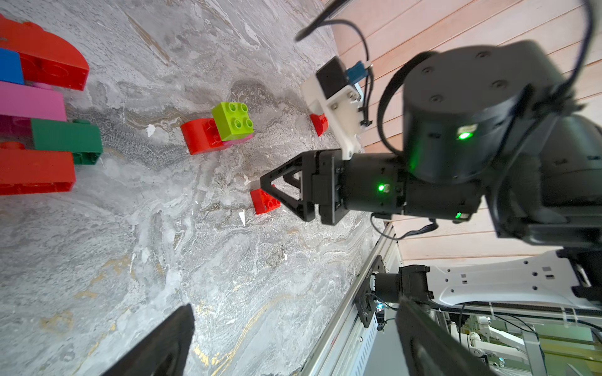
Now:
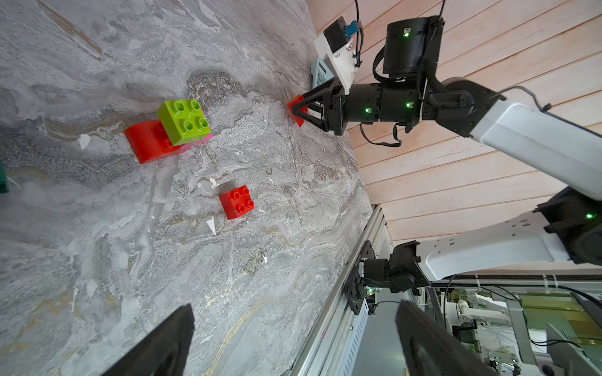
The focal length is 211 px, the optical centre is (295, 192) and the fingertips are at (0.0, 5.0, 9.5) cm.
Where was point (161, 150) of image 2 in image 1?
[208, 145]
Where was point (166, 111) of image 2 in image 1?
[221, 110]
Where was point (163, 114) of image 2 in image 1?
[218, 112]
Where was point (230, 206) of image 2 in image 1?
[259, 202]
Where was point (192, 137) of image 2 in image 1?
[238, 134]
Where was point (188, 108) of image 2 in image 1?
[238, 109]
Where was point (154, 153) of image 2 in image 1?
[202, 147]
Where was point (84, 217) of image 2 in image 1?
[145, 194]
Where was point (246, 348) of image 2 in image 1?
[264, 338]
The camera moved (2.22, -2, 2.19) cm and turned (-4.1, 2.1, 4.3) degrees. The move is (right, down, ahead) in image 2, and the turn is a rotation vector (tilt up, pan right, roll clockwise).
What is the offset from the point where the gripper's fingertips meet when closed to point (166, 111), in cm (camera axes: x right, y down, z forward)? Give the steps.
Same point in image 1: (221, 110)
Lens distortion: small
Without the rotation = (221, 110) rotated by (4.1, -2.1, -4.3) degrees = (203, 97)
Shift in x = 203 - 166 = 37 px
Pixels from centre = 203 - 295 = -92 px
Depth = (focal length × move right - pixels from centre × move ahead) / shift = (211 × 2.22 - (-92) × 2.19) / 37 = (468.42 - (-201.48)) / 37 = 669.9 / 37 = 18.1 cm
Right of the camera ≈ -11.1 cm
Down from the camera ≈ -6.5 cm
Offset = (right, down, depth) - fingertips = (-11.1, -6.5, 18.1) - (0.0, 5.0, 9.5) = (-11.1, -11.5, 8.6) cm
Is that point where the fingertips would close? no
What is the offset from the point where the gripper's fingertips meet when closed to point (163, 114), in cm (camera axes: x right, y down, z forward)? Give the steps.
Same point in image 1: (218, 112)
Lens distortion: small
Without the rotation = (218, 112) rotated by (4.1, -2.1, -4.3) degrees = (200, 100)
Shift in x = 200 - 163 = 37 px
Pixels from centre = 200 - 295 = -95 px
Depth = (focal length × move right - pixels from centre × move ahead) / shift = (211 × 2.22 - (-95) × 2.19) / 37 = (468.42 - (-208.05)) / 37 = 676.47 / 37 = 18.3 cm
Right of the camera ≈ -11.4 cm
Down from the camera ≈ -6.3 cm
Offset = (right, down, depth) - fingertips = (-11.4, -6.3, 18.3) - (0.0, 5.0, 9.5) = (-11.4, -11.3, 8.8) cm
Is that point where the fingertips would close? no
